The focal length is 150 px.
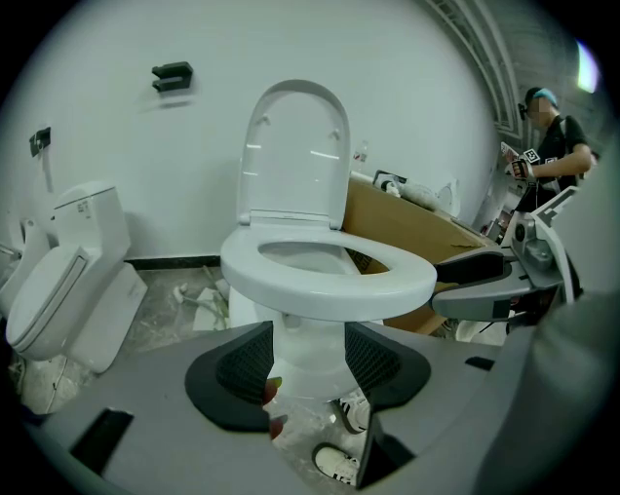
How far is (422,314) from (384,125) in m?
1.025

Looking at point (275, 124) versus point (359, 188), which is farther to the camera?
point (359, 188)

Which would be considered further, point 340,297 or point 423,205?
point 423,205

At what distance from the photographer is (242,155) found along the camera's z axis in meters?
0.383

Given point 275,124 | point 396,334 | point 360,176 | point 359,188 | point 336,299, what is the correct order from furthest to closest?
point 360,176
point 359,188
point 275,124
point 336,299
point 396,334

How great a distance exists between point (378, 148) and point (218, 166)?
915mm

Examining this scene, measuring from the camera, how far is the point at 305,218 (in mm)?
533

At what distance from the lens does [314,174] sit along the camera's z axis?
0.506 metres

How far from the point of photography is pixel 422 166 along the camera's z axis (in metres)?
0.948

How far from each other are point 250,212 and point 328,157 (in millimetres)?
348

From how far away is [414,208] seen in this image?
1.085 feet

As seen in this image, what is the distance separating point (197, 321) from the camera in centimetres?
54.7

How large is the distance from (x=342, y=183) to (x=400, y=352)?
553 mm

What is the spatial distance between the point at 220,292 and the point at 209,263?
33.6cm

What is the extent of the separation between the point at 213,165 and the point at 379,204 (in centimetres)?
74.0

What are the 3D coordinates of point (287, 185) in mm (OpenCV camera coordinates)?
(-81, -221, 496)

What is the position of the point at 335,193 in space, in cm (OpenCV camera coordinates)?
(9.9, -20.8, 54.0)

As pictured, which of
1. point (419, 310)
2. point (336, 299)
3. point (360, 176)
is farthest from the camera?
point (360, 176)

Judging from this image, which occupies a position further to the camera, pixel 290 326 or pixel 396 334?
pixel 290 326

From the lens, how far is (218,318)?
580mm

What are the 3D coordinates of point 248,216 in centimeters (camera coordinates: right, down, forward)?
(-21.1, -10.5, 47.4)

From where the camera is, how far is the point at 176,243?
692 millimetres

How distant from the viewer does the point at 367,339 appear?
0.065m
